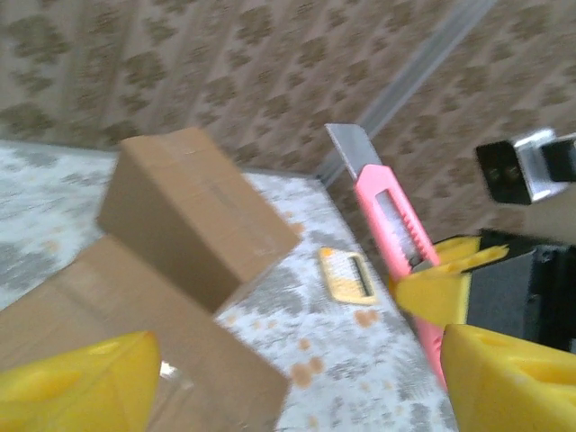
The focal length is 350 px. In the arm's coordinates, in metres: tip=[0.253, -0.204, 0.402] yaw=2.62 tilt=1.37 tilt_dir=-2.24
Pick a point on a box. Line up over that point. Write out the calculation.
Box: at (217, 384)
Spot straight below the gripper: below the picture
Gap right in the picture: about 0.064 m
Gap up in the picture: about 0.089 m
Picture right, in the arm's axes = (cos(yaw), sin(yaw)) = (cos(2.62), sin(2.62)) = (-0.867, 0.498)
Picture up, in the arm's axes = (-sin(yaw), cos(yaw)) = (-0.498, -0.867)
Move = gap right * picture right + gap up * picture up = 0.064 * (-0.867, 0.498) + 0.089 * (-0.498, -0.867) = (-0.100, -0.045) m
Target = tip + move = (0.253, -0.204) + (-0.100, -0.045) = (0.153, -0.249) m
Length of the move = sqrt((-0.100)^2 + (-0.045)^2) = 0.110 m
Already lined up (within 0.02 m)? 0.110 >= 0.02, so no
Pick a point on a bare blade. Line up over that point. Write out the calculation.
Bare blade: at (351, 139)
Spot straight below the gripper: below the picture
Gap right in the picture: about 0.030 m
Gap up in the picture: about 0.126 m
Picture right, in the arm's axes = (cos(yaw), sin(yaw)) = (cos(2.62), sin(2.62)) = (-0.867, 0.498)
Picture up, in the arm's axes = (-sin(yaw), cos(yaw)) = (-0.498, -0.867)
Move = gap right * picture right + gap up * picture up = 0.030 * (-0.867, 0.498) + 0.126 * (-0.498, -0.867) = (-0.089, -0.094) m
Target = tip + move = (0.253, -0.204) + (-0.089, -0.094) = (0.164, -0.298) m
Length of the move = sqrt((-0.089)^2 + (-0.094)^2) = 0.129 m
Already lined up (within 0.02 m)? 0.129 >= 0.02, so no
